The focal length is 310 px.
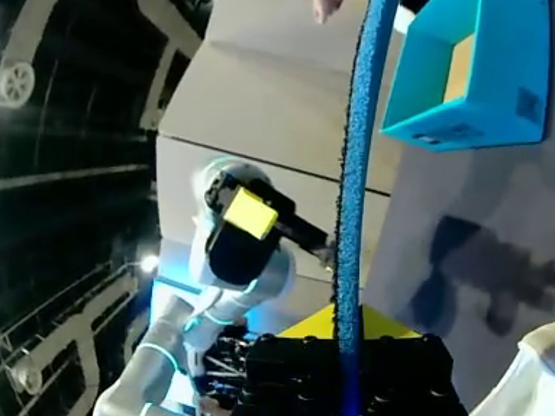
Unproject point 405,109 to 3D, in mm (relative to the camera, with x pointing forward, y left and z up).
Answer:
(634, -288, 230)

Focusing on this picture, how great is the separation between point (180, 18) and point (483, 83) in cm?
574.7

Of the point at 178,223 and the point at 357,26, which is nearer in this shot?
the point at 357,26

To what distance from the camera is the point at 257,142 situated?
1.656 m

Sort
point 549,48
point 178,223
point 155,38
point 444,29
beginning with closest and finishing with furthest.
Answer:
point 549,48 < point 444,29 < point 178,223 < point 155,38

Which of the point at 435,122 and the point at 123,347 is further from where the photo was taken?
the point at 123,347

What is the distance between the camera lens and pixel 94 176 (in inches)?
174.28

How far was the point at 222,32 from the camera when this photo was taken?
5.629ft

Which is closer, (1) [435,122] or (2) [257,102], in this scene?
(1) [435,122]

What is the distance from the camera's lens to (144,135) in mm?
5277

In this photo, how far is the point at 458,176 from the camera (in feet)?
1.662

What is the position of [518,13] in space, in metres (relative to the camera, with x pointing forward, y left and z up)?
(0.260, -0.317, 0.278)

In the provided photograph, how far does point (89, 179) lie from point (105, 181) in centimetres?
39.2

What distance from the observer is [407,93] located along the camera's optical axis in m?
0.627

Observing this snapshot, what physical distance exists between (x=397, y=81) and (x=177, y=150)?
4.458 feet

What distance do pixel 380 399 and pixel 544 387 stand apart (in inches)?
11.15

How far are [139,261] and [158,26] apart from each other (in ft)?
14.843

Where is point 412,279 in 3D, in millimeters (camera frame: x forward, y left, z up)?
(616, -292, -162)

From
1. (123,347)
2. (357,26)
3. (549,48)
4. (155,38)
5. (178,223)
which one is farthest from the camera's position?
(123,347)

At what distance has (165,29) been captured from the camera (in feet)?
14.604

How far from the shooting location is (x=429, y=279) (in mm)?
535

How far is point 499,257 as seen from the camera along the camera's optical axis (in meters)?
0.343

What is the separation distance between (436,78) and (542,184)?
449mm
